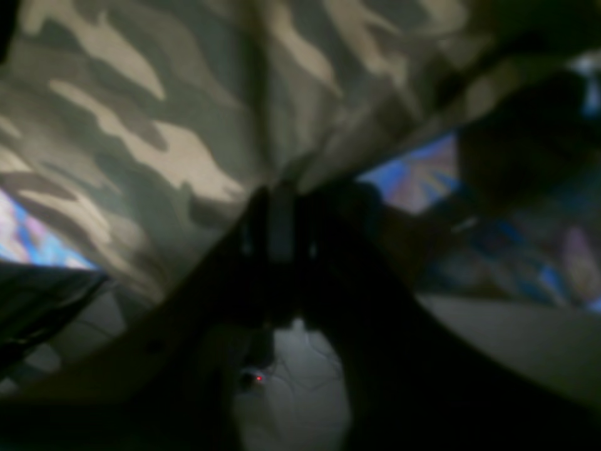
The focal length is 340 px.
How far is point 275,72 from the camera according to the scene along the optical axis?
0.393 ft

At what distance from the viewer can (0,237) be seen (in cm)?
17.4

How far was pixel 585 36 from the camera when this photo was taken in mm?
102

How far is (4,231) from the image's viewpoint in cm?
17.3

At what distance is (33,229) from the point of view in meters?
0.17
